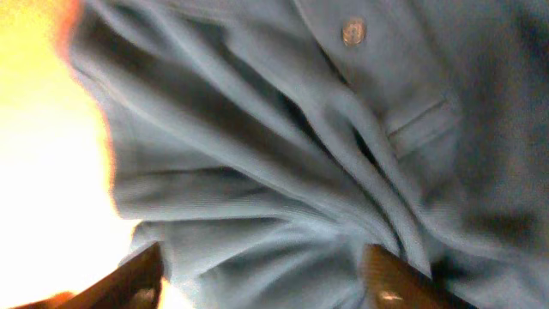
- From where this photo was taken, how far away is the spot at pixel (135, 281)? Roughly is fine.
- ~7 centimetres
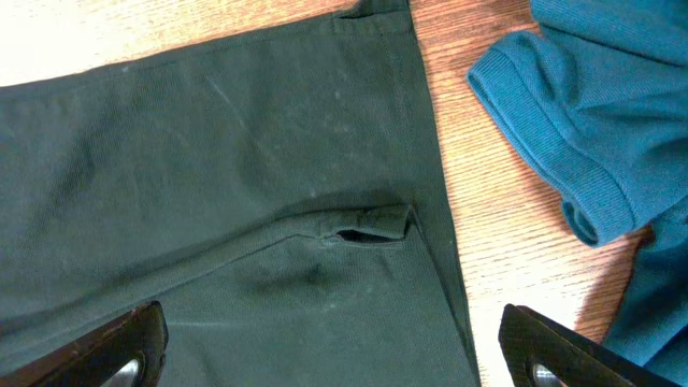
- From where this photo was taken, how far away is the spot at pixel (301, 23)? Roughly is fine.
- ~19 centimetres
